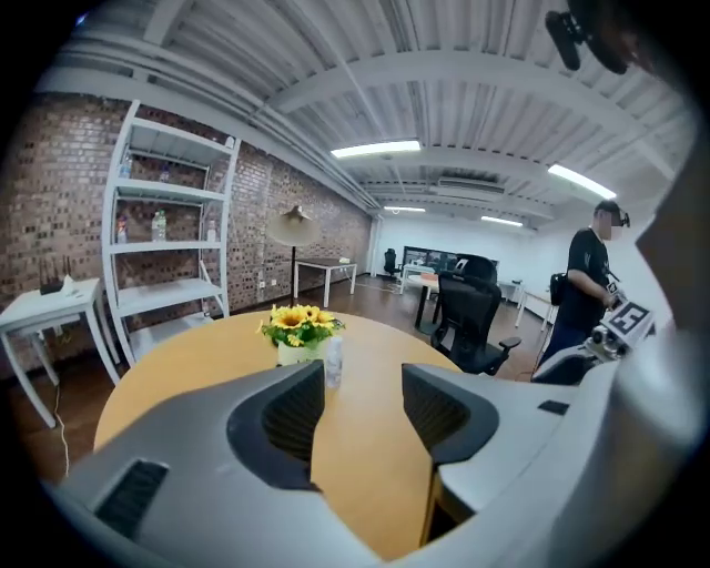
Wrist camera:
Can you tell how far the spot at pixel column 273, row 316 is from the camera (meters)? Roughly 0.399 m.
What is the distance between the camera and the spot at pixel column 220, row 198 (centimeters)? Around 112.1 cm.
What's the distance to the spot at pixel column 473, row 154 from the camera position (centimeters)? Estimated at 203.4 cm.
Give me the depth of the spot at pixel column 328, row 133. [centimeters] The camera is 229.2 cm from the spot at pixel column 328, row 133.
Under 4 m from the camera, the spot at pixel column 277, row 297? yes
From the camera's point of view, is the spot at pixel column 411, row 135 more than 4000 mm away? no
